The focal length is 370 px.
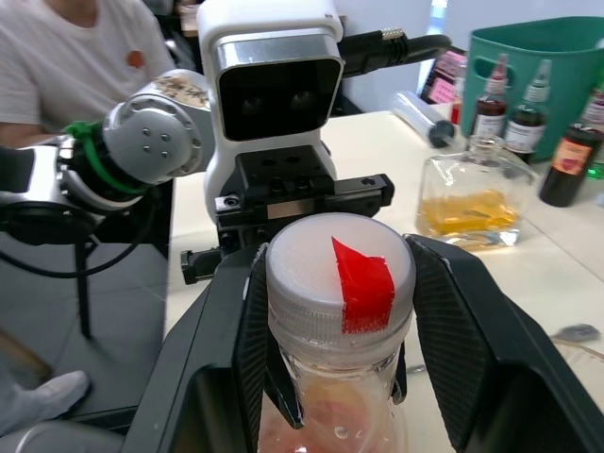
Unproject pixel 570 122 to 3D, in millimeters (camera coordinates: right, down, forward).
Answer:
(352, -135, 479)

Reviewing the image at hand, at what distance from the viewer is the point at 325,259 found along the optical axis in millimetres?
89

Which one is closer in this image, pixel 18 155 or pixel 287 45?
pixel 287 45

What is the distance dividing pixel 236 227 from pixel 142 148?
4.91 inches

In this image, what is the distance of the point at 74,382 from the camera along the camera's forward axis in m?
0.98

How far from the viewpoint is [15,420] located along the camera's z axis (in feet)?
2.63

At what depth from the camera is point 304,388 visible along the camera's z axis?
0.345ft

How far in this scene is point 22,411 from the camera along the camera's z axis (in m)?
0.82

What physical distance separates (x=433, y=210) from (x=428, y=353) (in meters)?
0.32

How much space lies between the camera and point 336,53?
0.11m

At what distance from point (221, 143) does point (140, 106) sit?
0.11 metres

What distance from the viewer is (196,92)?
0.23 m

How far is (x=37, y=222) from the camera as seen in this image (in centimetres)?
26.2

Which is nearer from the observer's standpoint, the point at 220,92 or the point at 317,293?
the point at 317,293

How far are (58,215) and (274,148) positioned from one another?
7.82 inches

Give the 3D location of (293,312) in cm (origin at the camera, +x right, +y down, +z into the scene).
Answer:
(-0.2, 2.0, 8.3)
